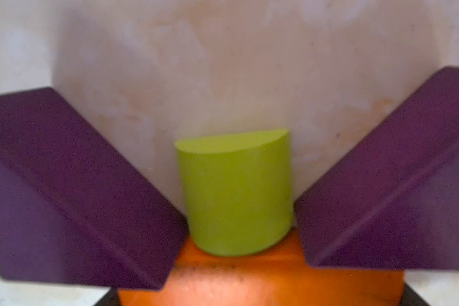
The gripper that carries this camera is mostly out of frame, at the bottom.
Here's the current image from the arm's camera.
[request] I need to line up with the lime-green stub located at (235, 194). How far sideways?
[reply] left: 0.4 cm
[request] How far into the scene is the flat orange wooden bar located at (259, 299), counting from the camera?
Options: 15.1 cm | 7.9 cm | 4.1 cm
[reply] 7.9 cm
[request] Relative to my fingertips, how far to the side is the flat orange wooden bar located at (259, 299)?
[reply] right: 0.3 cm
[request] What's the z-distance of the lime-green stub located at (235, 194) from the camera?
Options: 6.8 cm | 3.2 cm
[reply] 6.8 cm
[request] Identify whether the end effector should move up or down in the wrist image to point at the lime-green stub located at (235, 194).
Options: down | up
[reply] up
